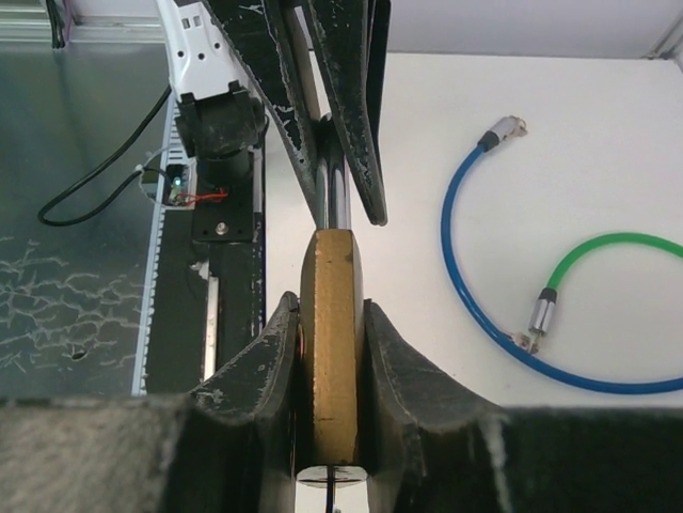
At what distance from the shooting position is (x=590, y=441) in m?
0.033

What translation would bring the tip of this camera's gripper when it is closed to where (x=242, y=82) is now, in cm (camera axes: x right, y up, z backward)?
(-9.6, 18.9, -30.6)

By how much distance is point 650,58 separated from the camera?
2.719ft

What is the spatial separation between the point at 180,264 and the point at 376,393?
0.482 metres

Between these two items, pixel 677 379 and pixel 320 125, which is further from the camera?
pixel 677 379

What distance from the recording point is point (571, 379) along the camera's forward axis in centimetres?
49.6

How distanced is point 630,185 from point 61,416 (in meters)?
0.753

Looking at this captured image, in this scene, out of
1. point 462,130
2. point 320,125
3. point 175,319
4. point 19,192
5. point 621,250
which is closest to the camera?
point 320,125

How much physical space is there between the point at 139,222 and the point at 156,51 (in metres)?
0.303

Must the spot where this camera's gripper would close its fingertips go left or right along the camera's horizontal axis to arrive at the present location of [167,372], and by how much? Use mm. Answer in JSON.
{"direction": "left", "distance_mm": 174}

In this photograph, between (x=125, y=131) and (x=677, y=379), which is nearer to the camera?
(x=677, y=379)

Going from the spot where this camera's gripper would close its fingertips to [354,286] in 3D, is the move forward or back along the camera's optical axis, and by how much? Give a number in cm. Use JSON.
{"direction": "back", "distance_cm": 5.2}

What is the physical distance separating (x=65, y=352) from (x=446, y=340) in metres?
0.400

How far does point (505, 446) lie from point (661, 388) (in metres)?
0.593

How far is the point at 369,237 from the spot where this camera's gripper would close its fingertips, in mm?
419

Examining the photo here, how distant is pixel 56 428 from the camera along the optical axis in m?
0.033

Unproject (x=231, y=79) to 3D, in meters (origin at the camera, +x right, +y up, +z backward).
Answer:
(-0.107, 0.171, -0.443)

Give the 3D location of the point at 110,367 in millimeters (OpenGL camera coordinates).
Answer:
(-233, -111, -461)

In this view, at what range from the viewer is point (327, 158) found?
0.427 feet

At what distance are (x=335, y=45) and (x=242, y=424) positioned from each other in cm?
9.5

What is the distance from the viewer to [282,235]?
555mm

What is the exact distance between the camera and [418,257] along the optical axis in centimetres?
55.8

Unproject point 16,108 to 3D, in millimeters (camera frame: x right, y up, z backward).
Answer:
(-434, 198, -607)

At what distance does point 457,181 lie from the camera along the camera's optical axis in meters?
0.608

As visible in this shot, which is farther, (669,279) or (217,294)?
(669,279)

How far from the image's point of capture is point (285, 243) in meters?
0.551

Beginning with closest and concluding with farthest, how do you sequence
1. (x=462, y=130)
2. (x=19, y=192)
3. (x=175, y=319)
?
(x=175, y=319) < (x=19, y=192) < (x=462, y=130)
